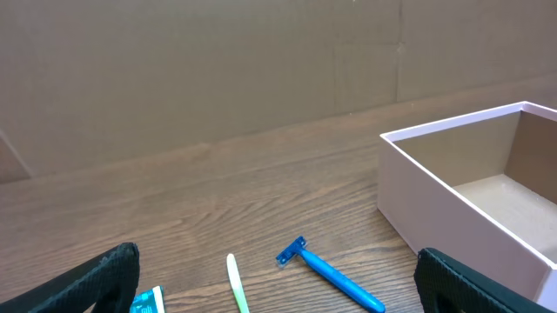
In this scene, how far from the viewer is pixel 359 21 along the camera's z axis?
0.549 m

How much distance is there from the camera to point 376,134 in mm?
530

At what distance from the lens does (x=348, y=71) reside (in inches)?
23.33

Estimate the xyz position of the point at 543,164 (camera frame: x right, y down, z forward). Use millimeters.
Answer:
(304, 8, 322)

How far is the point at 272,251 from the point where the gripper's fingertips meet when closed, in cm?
23.7

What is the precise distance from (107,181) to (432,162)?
0.541m

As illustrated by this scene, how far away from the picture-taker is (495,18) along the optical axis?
597 mm

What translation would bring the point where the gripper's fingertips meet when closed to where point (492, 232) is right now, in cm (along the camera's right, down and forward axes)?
(13.7, 1.4, 8.4)

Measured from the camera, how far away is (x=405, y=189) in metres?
0.280

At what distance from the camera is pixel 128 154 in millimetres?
589

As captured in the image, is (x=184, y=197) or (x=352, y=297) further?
(x=184, y=197)

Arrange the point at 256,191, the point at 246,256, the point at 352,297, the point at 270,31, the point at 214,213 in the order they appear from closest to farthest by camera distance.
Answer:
1. the point at 352,297
2. the point at 246,256
3. the point at 214,213
4. the point at 256,191
5. the point at 270,31

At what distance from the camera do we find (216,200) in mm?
423

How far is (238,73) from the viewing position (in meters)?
0.552

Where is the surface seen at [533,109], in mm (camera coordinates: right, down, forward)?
(288, -55, 317)

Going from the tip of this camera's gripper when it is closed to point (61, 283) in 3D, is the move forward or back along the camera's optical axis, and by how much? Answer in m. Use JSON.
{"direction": "back", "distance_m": 0.030}

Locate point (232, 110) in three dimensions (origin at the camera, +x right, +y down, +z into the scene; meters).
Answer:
(-0.097, -0.097, 0.586)

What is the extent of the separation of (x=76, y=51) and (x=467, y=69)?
80.1 centimetres

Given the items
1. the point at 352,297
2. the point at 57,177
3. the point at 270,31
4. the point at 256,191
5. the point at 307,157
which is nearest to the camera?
the point at 352,297

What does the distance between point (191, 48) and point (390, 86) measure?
426 millimetres

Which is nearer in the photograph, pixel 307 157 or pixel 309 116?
pixel 307 157

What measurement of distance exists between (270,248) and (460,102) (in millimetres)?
536

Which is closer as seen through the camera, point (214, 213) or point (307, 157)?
point (214, 213)

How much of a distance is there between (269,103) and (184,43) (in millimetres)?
197

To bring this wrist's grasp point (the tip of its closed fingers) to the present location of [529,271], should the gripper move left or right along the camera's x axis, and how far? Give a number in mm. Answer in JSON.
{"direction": "right", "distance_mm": 144}

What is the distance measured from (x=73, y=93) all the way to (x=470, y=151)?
647 millimetres

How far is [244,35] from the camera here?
522mm
